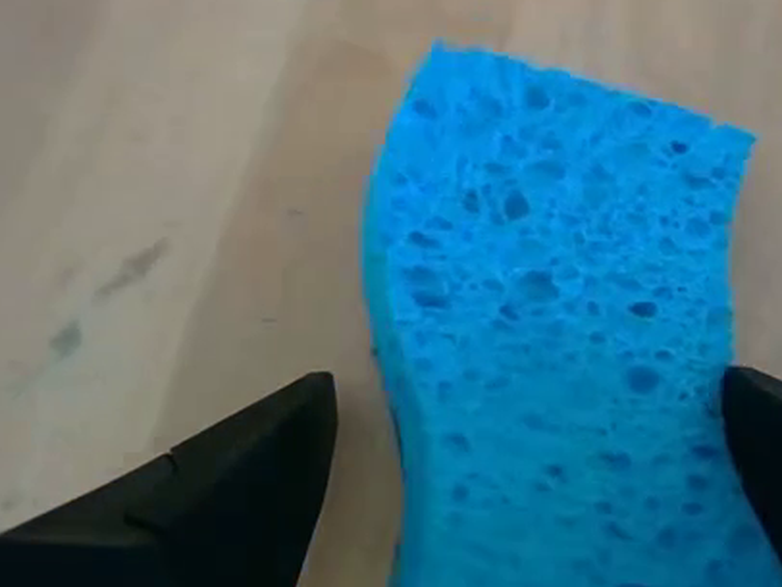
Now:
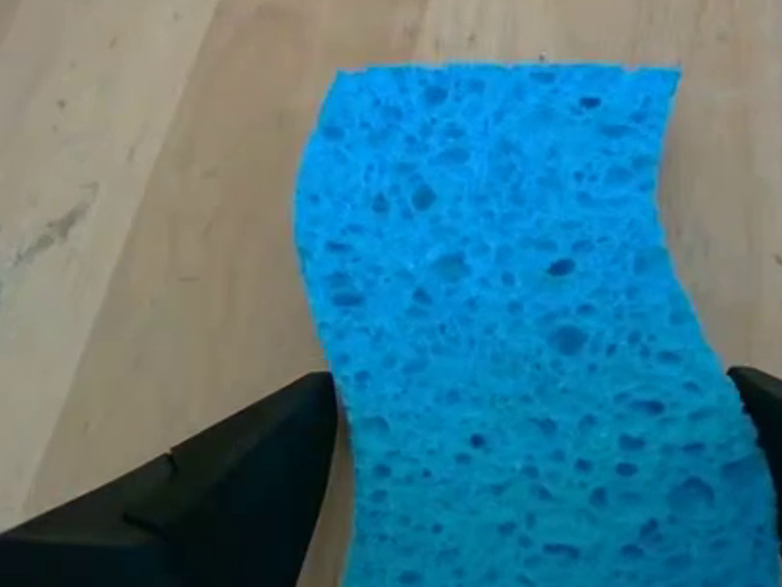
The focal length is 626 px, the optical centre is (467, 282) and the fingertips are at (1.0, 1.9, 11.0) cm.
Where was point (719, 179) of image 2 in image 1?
out of view
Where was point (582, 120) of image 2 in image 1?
[671, 163]
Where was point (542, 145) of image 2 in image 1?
[633, 179]
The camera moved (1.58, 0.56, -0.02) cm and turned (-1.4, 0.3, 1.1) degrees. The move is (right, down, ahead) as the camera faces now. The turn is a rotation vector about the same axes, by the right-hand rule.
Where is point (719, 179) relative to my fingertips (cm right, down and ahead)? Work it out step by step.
Match in image 1: out of view, so can't triangulate
Depth ≈ 12.3 cm
Right of the camera = (x − centre x) × depth / focal length = (719 − 467) × 12.3 / 626 = 5.0 cm
Down from the camera = (y − centre y) × depth / focal length = (179 − 282) × 12.3 / 626 = -2.0 cm
From the fingertips = (right, down, depth) − fingertips = (5.0, -2.0, 12.3) − (1.0, 1.9, 11.0) = (4.0, -3.9, 1.3) cm
Would closing now pinch that exact spot? no
